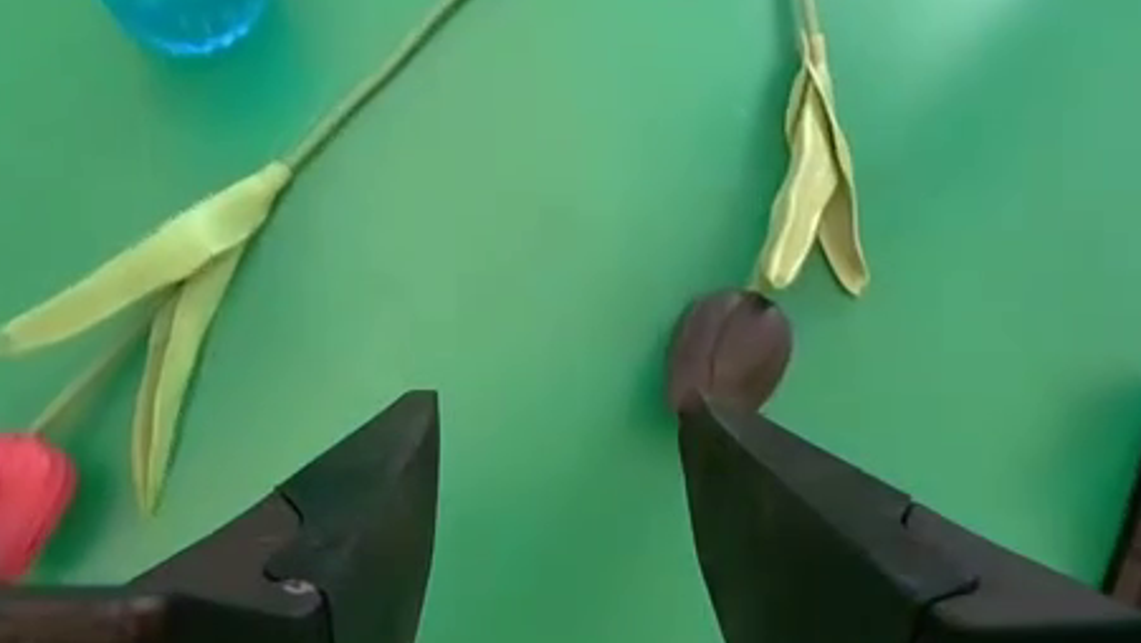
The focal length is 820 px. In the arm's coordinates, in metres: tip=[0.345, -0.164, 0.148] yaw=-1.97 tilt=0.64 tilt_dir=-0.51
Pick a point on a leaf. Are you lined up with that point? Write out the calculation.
Leaf: at (211, 229)
Going straight down, the gripper lands at: (459, 492)
Gap right in the picture ≈ -0.080 m
Gap up in the picture ≈ 0.080 m
Picture right, in the arm's axes = (cos(yaw), sin(yaw)) = (cos(-1.97), sin(-1.97)) = (-0.389, -0.921)
Picture up, in the arm's axes = (-sin(yaw), cos(yaw)) = (0.921, -0.389)
Move = gap right × picture right + gap up × picture up = -0.080 × (-0.389, -0.921) + 0.080 × (0.921, -0.389) = (0.105, 0.043) m
New position = tip + move = (0.345, -0.164) + (0.105, 0.043) = (0.450, -0.121) m
Distance to move = √(0.105² + 0.043²) = 0.113 m
Lined up (within 0.02 m)? 0.113 ≥ 0.02, so no
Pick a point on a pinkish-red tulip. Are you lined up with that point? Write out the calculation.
Pinkish-red tulip: at (8, 479)
Going straight down, the gripper lands at: (459, 492)
Gap right in the picture ≈ -0.124 m
Gap up in the picture ≈ 0.002 m
Picture right, in the arm's axes = (cos(yaw), sin(yaw)) = (cos(-1.97), sin(-1.97)) = (-0.389, -0.921)
Picture up, in the arm's axes = (-sin(yaw), cos(yaw)) = (0.921, -0.389)
Move = gap right × picture right + gap up × picture up = -0.124 × (-0.389, -0.921) + 0.002 × (0.921, -0.389) = (0.050, 0.113) m
New position = tip + move = (0.345, -0.164) + (0.050, 0.113) = (0.395, -0.051) m
Distance to move = √(0.050² + 0.113²) = 0.124 m
Lined up (within 0.02 m)? 0.124 ≥ 0.02, so no
